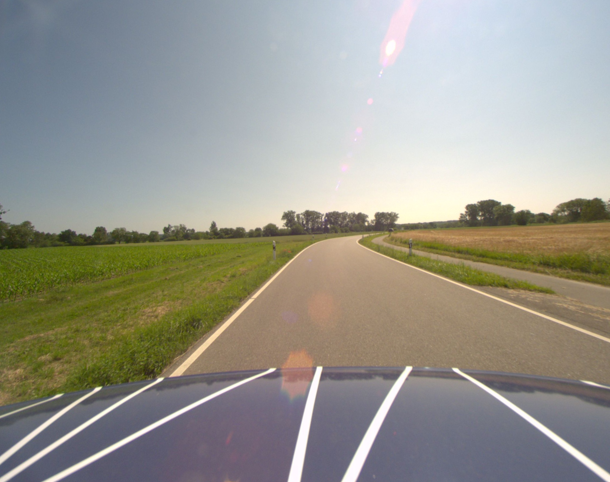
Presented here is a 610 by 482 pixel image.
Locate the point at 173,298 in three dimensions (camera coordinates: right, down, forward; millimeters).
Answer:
(-4898, 2123, 10328)

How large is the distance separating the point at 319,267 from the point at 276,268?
7.11 feet

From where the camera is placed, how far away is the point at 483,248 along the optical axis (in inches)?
681

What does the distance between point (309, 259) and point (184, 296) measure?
7.29 meters

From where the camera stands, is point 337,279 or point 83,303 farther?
point 83,303

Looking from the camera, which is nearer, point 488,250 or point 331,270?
point 331,270

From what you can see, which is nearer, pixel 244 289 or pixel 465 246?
pixel 244 289

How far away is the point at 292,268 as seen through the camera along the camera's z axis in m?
12.4

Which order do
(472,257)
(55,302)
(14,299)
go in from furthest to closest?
(472,257)
(14,299)
(55,302)

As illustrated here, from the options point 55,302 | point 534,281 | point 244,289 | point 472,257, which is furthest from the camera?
point 472,257

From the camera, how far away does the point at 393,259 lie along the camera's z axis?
1450 centimetres

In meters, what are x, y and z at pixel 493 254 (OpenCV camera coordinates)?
(10.13, 0.70, 13.56)

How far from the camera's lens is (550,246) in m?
15.2

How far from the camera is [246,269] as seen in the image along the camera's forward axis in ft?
55.3

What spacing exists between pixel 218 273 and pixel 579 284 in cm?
1566

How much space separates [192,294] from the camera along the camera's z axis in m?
11.0

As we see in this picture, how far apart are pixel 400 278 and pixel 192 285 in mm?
9204

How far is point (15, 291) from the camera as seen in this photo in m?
11.6

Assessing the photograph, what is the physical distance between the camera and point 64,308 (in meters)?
9.88

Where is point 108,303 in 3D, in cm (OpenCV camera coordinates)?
(-699, 224, 1003)

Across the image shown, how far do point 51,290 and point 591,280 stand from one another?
20867 mm

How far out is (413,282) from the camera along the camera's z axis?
8.14 metres

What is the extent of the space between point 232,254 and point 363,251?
1545 centimetres
